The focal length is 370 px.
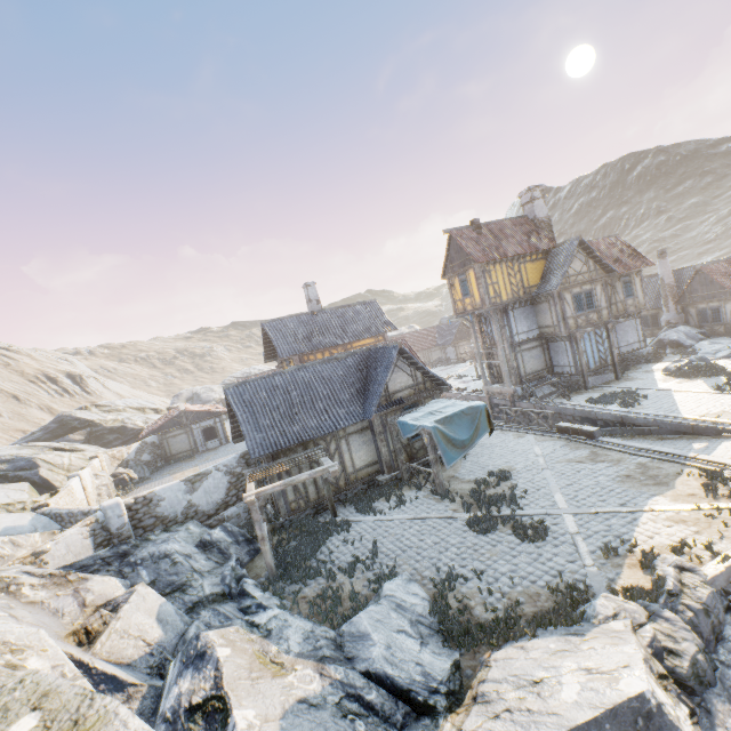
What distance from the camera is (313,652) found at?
24.4 feet

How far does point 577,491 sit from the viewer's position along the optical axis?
12867mm

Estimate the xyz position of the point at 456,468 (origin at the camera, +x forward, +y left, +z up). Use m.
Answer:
(17.25, -4.29, -4.88)

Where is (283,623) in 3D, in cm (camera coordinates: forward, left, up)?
(802, 179, -565)

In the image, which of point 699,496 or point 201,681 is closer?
point 201,681

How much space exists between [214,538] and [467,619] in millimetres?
9695

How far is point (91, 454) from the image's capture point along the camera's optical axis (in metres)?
29.3

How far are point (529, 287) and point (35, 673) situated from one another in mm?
27678

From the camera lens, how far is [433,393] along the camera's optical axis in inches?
743

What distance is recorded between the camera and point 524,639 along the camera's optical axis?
771 centimetres

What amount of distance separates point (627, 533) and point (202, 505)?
16.1 metres

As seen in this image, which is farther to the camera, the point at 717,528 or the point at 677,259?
the point at 677,259

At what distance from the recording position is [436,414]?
1606 centimetres

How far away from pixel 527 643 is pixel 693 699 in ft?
9.05

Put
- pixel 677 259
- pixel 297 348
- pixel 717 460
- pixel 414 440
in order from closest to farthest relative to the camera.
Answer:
pixel 717 460 → pixel 414 440 → pixel 297 348 → pixel 677 259

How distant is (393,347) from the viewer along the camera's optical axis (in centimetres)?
1767

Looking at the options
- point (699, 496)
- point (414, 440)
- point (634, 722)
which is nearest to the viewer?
point (634, 722)

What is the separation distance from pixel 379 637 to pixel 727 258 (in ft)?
133

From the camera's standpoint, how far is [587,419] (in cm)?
2095

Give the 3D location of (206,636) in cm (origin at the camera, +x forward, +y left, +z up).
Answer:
(694, 303, -515)

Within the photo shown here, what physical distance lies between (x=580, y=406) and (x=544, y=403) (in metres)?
2.62

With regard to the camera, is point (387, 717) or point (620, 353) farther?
point (620, 353)

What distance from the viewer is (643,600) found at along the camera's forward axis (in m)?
7.95
